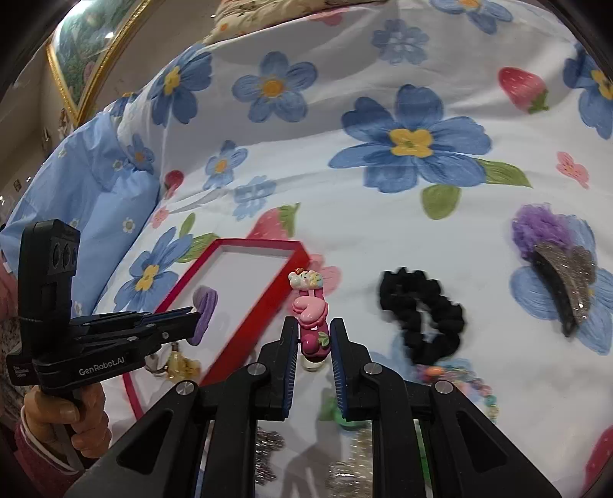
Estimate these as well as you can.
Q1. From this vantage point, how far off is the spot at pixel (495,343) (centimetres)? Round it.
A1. The depth is 14 cm.

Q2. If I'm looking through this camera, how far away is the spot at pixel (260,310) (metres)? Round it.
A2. Maybe 0.23 m.

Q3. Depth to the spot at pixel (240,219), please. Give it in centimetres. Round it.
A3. Maybe 45 cm.

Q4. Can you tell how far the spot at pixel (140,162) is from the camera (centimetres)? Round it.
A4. The spot at pixel (140,162) sits about 63 cm away.

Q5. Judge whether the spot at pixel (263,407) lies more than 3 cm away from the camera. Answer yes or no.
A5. Yes.

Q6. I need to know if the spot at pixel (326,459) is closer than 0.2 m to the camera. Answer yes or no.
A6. Yes.

